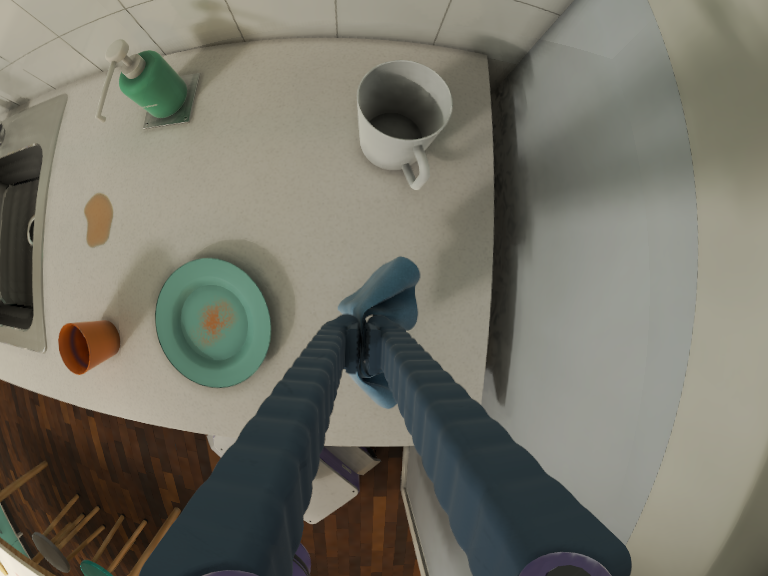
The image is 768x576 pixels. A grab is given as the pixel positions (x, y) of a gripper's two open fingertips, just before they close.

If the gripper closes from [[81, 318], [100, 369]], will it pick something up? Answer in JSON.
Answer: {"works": true}

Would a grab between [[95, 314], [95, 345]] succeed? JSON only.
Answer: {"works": false, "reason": "slips"}

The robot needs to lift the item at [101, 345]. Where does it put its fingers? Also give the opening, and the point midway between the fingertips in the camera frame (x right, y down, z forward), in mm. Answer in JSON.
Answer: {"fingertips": [[88, 311], [108, 366]], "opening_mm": 85, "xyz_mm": [-414, 74, 363]}

